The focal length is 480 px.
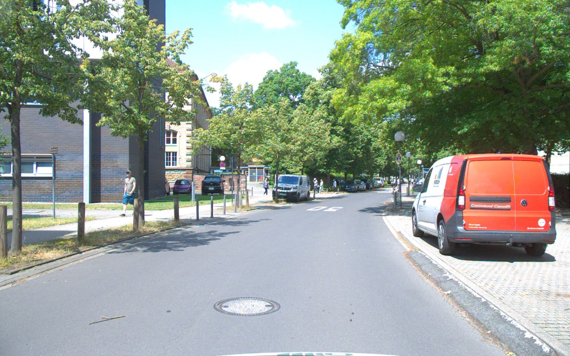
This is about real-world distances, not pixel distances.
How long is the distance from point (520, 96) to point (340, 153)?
44798 mm

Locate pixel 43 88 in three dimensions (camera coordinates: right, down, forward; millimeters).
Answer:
(-4408, -1481, 8588)

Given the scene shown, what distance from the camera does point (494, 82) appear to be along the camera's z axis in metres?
20.6

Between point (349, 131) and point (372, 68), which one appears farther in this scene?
point (349, 131)

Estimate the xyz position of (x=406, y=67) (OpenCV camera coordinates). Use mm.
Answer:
(4410, -3885, 18132)

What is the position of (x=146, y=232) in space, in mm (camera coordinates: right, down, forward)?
(-3887, 1490, 13022)

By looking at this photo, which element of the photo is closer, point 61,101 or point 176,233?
point 61,101

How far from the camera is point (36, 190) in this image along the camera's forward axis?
26.7m

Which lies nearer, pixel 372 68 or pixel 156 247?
pixel 156 247

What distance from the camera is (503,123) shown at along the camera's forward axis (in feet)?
64.2

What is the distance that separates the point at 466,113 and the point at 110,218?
15699 mm

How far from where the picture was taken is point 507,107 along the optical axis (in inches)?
760

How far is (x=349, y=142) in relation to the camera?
189 feet

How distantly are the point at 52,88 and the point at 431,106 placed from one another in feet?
54.1

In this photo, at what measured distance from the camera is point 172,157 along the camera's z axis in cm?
5487

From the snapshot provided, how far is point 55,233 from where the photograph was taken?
1308cm

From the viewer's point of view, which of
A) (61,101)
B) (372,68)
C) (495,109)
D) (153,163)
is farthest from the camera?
(153,163)

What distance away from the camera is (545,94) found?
60.6 ft

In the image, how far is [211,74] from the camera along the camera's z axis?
15.5m

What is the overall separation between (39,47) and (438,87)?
15.1m

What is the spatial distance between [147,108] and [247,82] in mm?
9106

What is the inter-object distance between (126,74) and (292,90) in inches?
2028

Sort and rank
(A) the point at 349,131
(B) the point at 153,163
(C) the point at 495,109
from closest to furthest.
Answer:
(C) the point at 495,109, (B) the point at 153,163, (A) the point at 349,131
